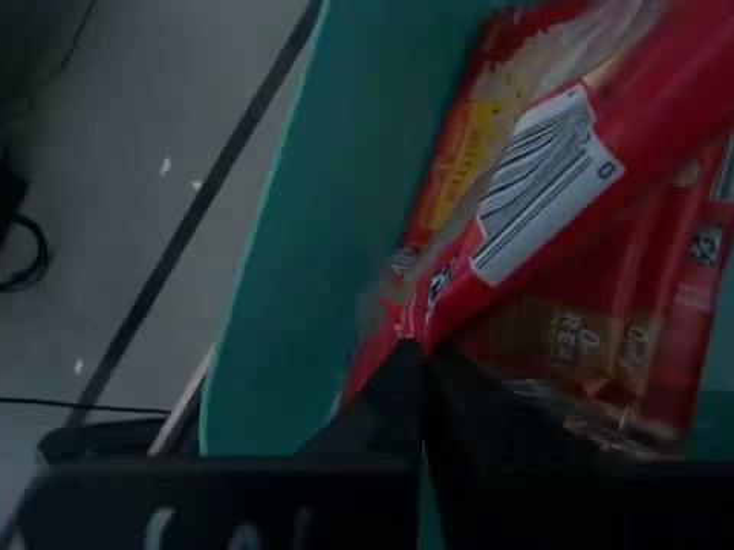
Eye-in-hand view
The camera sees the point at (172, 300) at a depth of 139 centimetres.
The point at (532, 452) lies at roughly 6 centimetres from the camera.
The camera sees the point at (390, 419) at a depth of 7 centimetres.
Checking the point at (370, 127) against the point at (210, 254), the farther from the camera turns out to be the point at (210, 254).
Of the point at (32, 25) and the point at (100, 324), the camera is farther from the point at (32, 25).
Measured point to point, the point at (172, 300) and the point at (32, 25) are 147 centimetres apart.
